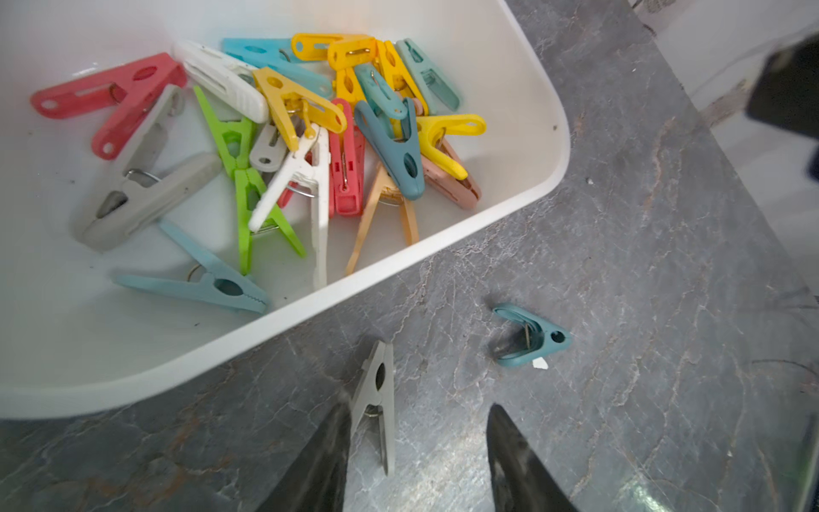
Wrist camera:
Prompt: Would a sideways shift to the camera's right take the gripper away from or toward the teal pin at 528,337?
Response: toward

Prompt: From the camera's view, can you rule out the grey pin at 377,399 being to the right of the teal pin at 528,337?
Response: yes

Prompt: If the robot exchanged the positions of the white scrap at 540,364 and the grey pin at 377,399, would the grey pin at 377,399 appear on the left or right of the white scrap at 540,364?
Response: right

Prompt: If only the left half of the picture were kept, would the white scrap at 540,364 be cropped out?
Response: yes

